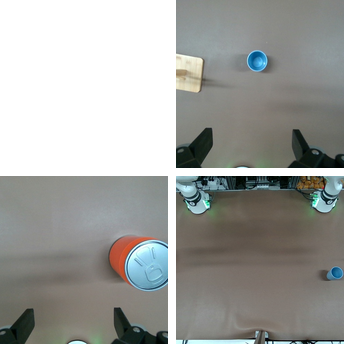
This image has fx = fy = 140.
Question: what correction lines the end effector up with the can near (124, 261)? horizontal and vertical
Give it in cm. Leave out the unit. Use signs: + is right and down.
Answer: (14.2, -2.5)

Question: How much does the wrist need to advance for the fingertips to be even with the can near (124, 261), in cm? Leave out the unit.
Answer: 26.2

